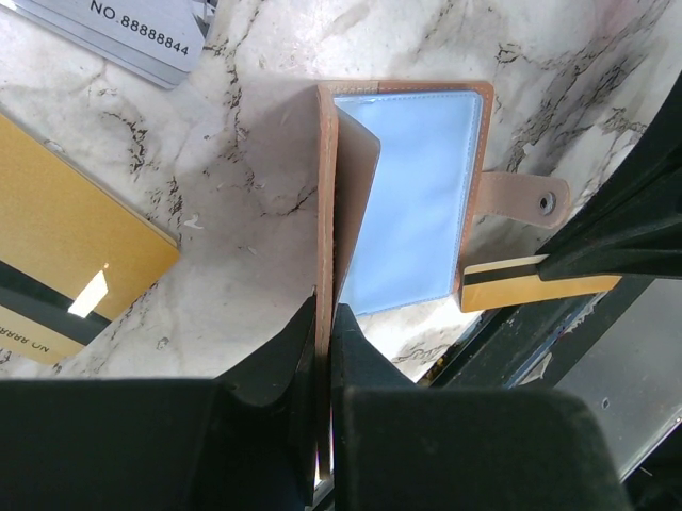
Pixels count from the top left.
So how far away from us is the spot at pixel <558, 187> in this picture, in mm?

169mm.

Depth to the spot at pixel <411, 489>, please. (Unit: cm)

2.9cm.

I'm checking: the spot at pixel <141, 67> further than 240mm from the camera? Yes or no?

No.

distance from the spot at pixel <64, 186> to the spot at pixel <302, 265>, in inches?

3.5in.

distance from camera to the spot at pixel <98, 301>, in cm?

14.3cm.

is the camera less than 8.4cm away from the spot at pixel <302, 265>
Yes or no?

No.

